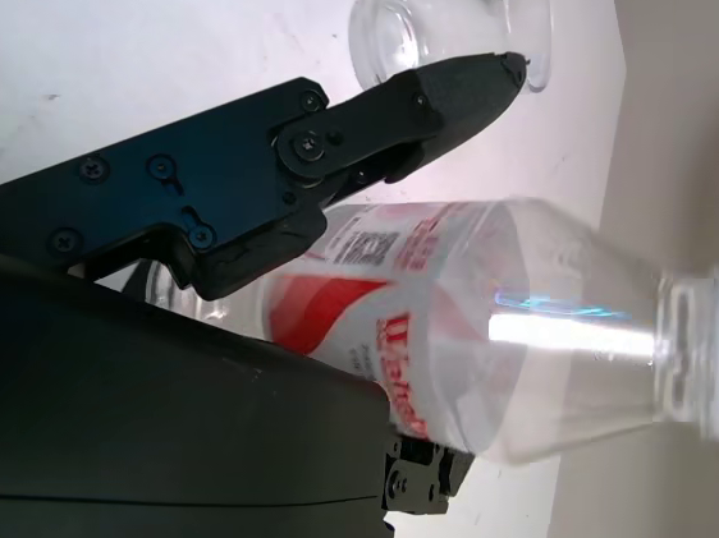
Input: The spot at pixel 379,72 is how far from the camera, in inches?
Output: About 10.5 inches
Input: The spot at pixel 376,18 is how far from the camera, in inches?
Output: About 10.4 inches
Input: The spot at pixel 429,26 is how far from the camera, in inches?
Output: About 11.9 inches
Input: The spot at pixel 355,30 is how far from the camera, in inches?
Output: About 10.0 inches
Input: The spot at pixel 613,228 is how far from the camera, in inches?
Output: About 33.5 inches
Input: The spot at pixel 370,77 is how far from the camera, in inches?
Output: About 10.3 inches
